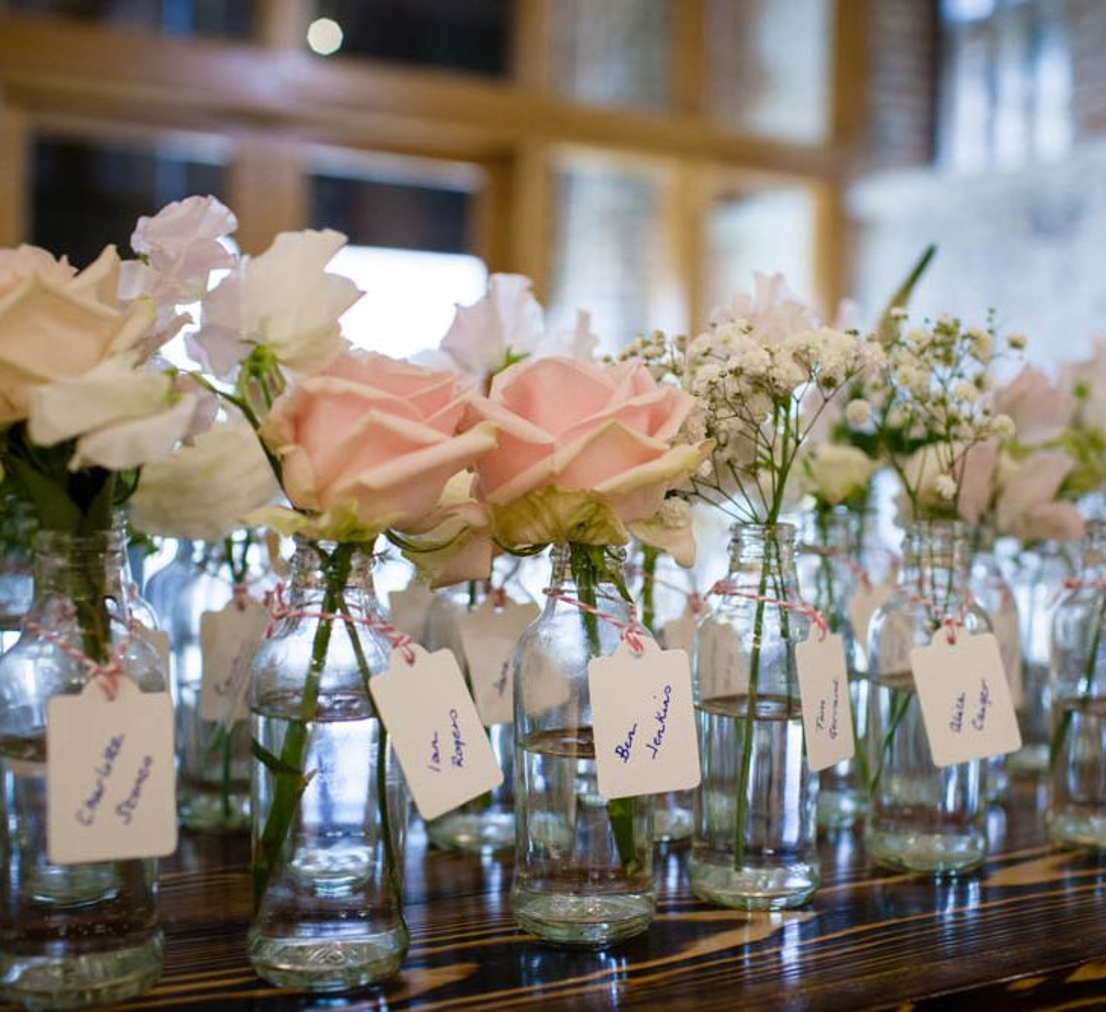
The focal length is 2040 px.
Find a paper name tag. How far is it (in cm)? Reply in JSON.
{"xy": [109, 776], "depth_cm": 63.0}
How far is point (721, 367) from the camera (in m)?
0.733
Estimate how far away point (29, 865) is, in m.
0.648
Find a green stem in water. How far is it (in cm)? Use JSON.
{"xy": [296, 733], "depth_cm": 67.2}
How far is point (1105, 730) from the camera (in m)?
0.864
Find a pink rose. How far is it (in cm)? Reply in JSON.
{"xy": [581, 448], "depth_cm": 67.8}
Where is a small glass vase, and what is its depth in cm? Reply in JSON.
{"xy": [325, 785], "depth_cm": 67.8}
